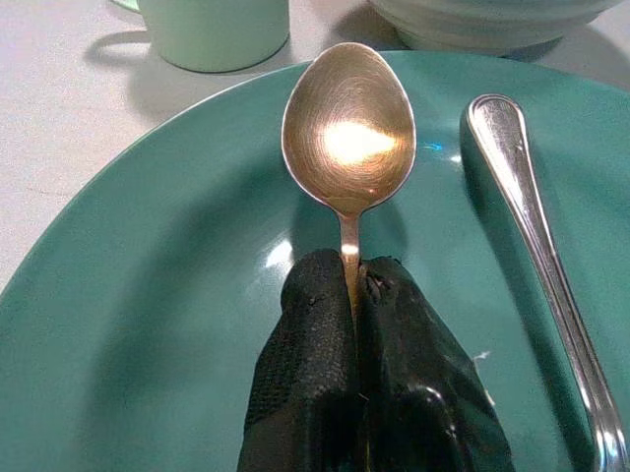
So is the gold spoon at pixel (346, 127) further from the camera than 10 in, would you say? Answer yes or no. No
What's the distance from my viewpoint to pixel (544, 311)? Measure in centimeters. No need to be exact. 12 cm or so.
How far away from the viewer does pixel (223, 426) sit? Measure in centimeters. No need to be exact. Roughly 11 cm.
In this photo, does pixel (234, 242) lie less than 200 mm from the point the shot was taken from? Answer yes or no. Yes
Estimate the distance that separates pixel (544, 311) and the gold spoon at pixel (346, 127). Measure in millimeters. Looks like 80 mm.
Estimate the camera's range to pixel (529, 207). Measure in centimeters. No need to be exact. That's 13 cm.
